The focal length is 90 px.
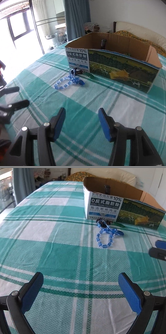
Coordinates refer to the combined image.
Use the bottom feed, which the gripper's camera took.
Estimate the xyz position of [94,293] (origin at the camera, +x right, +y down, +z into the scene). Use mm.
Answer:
(17, 65, 133)

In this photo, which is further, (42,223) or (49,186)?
(49,186)

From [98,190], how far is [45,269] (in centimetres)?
37.6

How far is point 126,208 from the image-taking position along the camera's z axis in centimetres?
21.9

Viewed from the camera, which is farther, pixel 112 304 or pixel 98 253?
pixel 98 253

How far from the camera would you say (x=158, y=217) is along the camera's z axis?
0.744ft

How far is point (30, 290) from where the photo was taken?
0.076 metres

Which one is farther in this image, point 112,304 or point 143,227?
point 143,227

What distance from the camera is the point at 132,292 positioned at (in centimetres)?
7.3

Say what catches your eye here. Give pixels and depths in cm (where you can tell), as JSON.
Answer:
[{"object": "checked bedsheet", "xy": [50, 240], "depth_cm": 19.0}, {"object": "blue bead bracelet", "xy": [105, 238]}, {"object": "open cardboard box", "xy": [124, 212], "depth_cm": 22.9}]

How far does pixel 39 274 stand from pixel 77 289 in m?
0.062

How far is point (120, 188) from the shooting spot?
330 mm

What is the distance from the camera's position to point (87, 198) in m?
0.207

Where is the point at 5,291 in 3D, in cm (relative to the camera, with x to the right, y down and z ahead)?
(-12.7, 7.0, 10.8)

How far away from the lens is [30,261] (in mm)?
152

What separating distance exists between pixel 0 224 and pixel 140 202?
1.380 ft

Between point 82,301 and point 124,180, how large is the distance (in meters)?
2.646

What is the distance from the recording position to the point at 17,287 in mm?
119
